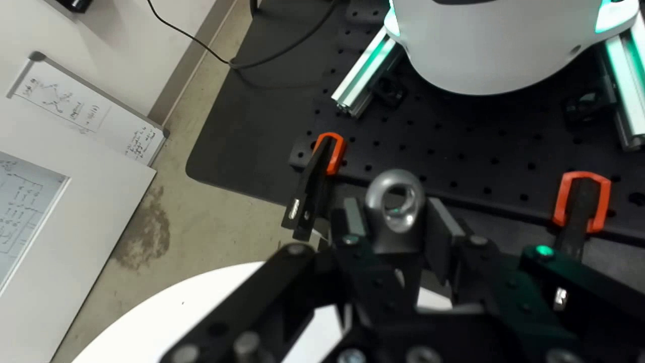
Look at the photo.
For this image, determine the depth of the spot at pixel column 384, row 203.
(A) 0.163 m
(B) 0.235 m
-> A
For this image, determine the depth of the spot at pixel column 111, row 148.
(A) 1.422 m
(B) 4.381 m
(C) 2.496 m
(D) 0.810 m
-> A
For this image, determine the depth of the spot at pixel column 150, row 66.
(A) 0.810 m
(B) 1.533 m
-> B
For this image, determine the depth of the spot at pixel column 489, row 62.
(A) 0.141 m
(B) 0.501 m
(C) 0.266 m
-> C
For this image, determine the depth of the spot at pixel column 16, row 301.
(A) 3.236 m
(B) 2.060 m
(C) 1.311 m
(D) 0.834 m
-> C
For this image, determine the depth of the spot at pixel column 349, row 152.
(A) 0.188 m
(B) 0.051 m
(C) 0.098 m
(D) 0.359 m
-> D
